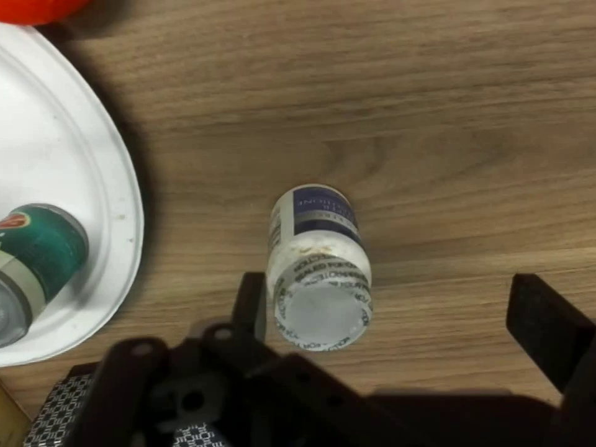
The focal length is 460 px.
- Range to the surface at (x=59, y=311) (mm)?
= 261
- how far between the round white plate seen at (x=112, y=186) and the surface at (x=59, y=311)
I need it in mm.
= 91
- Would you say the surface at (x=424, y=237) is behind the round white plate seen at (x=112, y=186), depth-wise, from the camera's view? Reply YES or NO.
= YES
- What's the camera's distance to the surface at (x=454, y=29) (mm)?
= 211
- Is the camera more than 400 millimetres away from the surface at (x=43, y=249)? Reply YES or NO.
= NO
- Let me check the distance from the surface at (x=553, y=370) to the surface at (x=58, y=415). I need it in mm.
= 258
